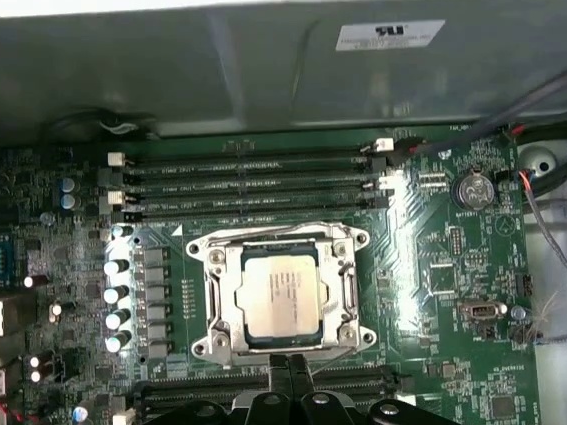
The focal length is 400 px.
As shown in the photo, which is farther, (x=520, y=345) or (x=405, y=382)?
(x=520, y=345)

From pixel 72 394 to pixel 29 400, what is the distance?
0.074 feet

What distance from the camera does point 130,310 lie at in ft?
0.715

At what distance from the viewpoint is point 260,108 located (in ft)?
0.617

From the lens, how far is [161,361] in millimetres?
218

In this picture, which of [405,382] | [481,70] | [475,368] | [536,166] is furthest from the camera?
[536,166]

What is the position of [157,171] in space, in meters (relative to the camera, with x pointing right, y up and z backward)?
(-0.071, 0.023, -0.220)

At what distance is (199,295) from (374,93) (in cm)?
13.9

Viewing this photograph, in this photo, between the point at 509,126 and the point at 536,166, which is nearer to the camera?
the point at 509,126

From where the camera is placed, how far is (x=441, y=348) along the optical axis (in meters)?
0.225

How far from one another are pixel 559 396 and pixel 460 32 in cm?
23.5

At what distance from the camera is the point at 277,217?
0.730 feet

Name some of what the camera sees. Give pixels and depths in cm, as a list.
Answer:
- cpu cover [345, 253]: 21.9 cm

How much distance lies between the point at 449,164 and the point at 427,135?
0.021m

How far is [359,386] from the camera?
21.8cm

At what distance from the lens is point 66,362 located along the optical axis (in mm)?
205

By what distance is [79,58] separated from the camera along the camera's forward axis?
0.417ft

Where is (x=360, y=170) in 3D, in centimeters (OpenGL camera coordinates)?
(4.3, 2.4, -22.3)
